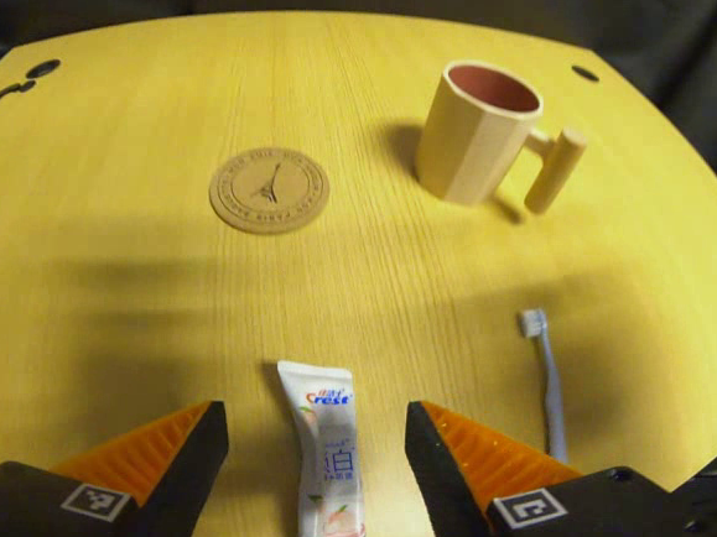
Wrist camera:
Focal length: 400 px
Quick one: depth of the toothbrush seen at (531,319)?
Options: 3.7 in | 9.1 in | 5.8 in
9.1 in

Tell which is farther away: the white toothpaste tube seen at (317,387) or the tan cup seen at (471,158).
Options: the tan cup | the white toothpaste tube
the tan cup

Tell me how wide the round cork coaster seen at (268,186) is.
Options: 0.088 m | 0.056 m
0.088 m

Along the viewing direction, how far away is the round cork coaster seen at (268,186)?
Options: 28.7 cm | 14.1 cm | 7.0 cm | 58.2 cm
28.7 cm

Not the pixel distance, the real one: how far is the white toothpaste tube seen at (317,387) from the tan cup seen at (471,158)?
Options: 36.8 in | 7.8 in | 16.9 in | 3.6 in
7.8 in

